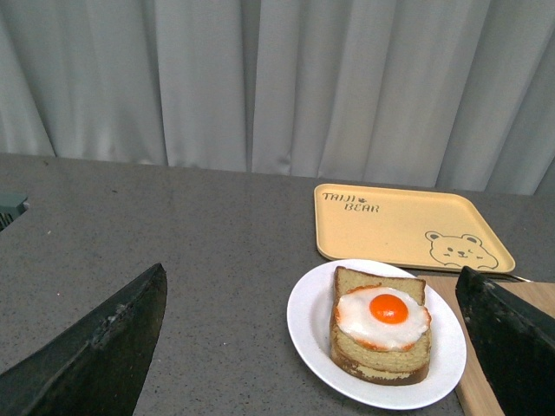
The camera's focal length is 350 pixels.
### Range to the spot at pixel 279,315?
435 mm, roughly.

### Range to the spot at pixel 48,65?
672 mm, roughly.

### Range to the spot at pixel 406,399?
330 mm, roughly.

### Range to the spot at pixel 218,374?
362 mm, roughly.

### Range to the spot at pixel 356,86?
636 mm, roughly.

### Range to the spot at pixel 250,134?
727 mm, roughly.

